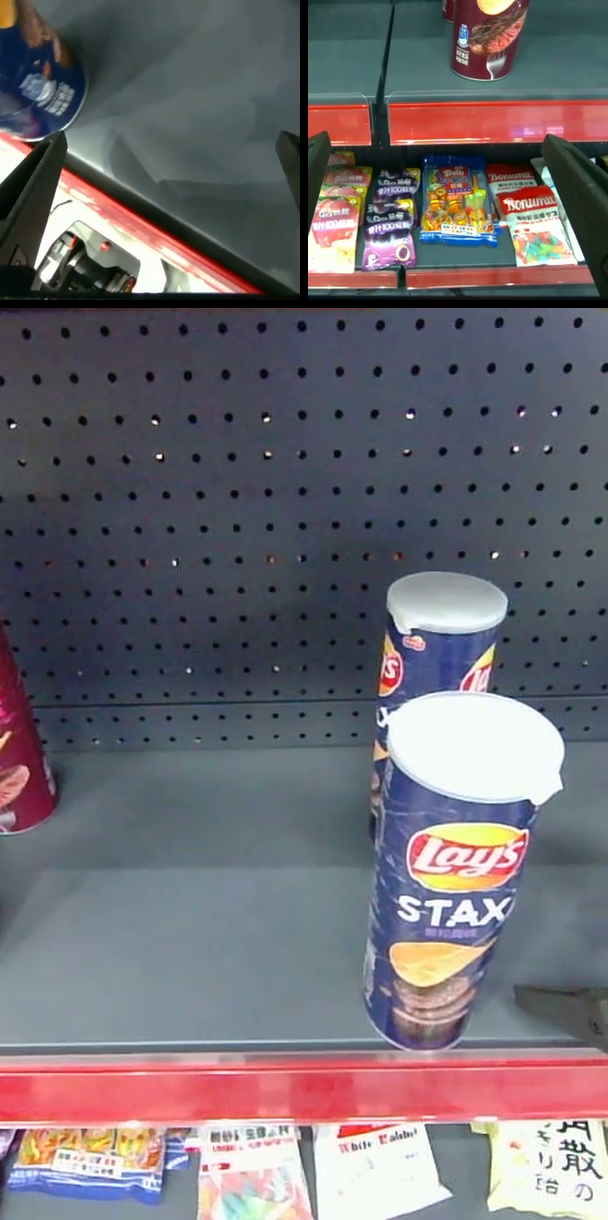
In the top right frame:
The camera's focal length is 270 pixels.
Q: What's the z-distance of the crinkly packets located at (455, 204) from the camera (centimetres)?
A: Roughly 63.1 cm.
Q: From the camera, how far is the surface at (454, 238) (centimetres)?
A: It's about 58.3 cm away.
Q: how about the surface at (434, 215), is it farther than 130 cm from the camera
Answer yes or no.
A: no
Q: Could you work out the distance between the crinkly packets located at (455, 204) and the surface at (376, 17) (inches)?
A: ~16.4 in
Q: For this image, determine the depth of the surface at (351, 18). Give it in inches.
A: About 16.1 in.
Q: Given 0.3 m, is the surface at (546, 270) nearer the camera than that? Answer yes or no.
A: no
